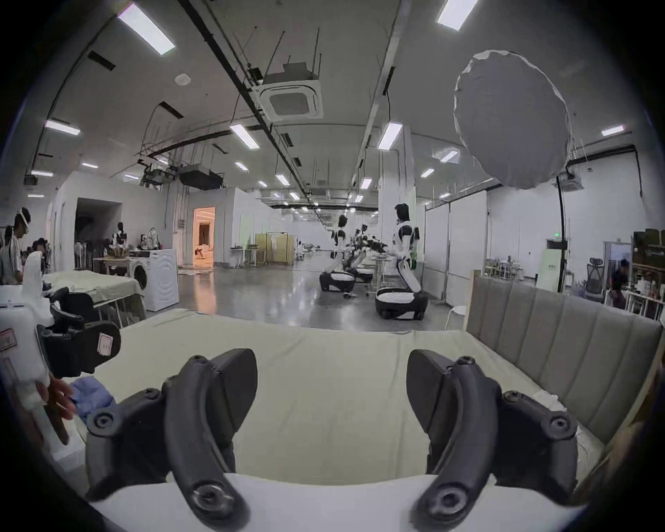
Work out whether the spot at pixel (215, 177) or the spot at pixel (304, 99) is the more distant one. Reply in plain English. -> Checking the spot at pixel (215, 177) against the spot at pixel (304, 99), the farther from the camera turns out to be the spot at pixel (215, 177).
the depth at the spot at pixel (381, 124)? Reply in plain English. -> From where the picture was taken, the spot at pixel (381, 124) is about 5.35 m away.
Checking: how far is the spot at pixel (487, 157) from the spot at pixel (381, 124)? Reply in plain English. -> Measured point to point, the spot at pixel (487, 157) and the spot at pixel (381, 124) are 6.05 m apart.
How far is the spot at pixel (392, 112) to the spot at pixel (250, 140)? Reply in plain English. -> The direct distance between the spot at pixel (392, 112) and the spot at pixel (250, 140) works out to 4.18 m.
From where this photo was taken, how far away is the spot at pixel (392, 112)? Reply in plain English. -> The camera is separated from the spot at pixel (392, 112) by 4.55 m.
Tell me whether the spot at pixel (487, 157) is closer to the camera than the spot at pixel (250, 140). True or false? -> true
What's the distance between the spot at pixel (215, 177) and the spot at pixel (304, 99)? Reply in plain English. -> As the crow flies, the spot at pixel (215, 177) to the spot at pixel (304, 99) is 5.23 m.
